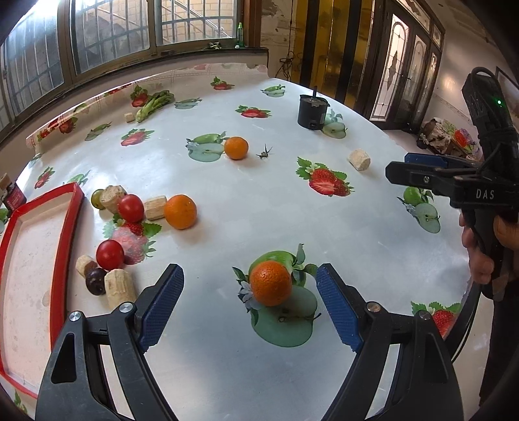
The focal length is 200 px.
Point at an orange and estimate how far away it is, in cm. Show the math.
Location: (271, 282)
Edges: (251, 289), (290, 276)
Size in the image = sqrt((290 - 251)^2 + (289 - 276)^2) = 41 px
Physical size ≈ 3.1 cm
Distance from the camera = focal length * physical size / size in the image = 200 * 3.1 / 41 = 15.1 cm
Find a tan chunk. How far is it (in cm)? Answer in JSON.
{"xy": [112, 195], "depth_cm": 20.0}
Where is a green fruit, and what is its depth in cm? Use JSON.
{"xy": [96, 196], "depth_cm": 20.6}
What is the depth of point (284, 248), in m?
0.195
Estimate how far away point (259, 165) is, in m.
0.280
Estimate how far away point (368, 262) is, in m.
0.182
